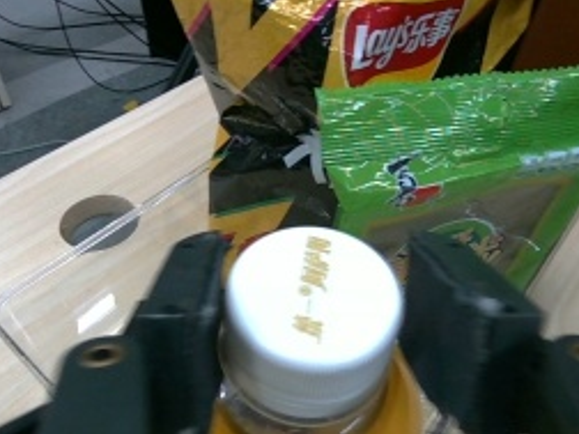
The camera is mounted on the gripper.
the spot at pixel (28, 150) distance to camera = 1.375 m
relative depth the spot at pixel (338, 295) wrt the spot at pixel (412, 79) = -0.127 m
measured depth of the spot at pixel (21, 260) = 0.297 m
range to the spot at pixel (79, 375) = 0.063 m
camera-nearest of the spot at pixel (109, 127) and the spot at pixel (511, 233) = The spot at pixel (511, 233)
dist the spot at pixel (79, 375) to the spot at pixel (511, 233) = 0.187 m
